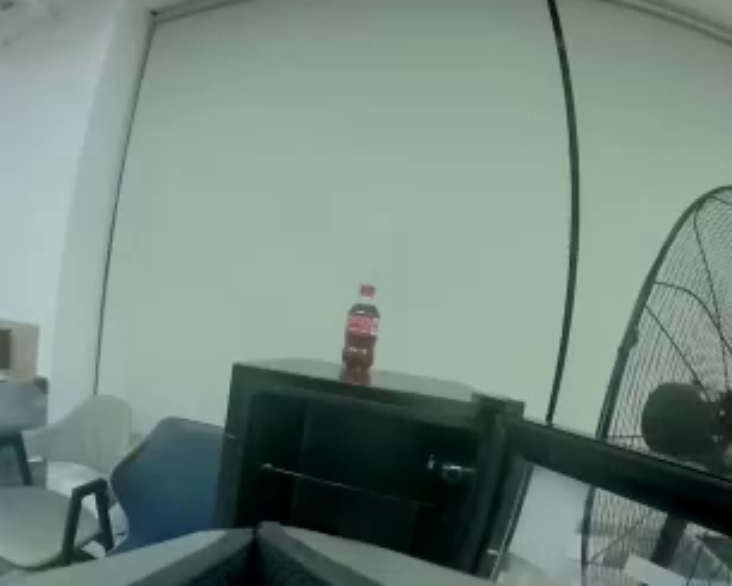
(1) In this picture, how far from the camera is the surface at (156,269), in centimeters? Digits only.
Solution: 123.0
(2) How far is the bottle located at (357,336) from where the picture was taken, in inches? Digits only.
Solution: 25.9
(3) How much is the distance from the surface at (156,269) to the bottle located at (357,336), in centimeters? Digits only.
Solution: 97.9
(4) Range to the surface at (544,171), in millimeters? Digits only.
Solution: 1168
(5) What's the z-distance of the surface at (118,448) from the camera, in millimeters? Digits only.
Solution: 955
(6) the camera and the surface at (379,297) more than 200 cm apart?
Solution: Nope.
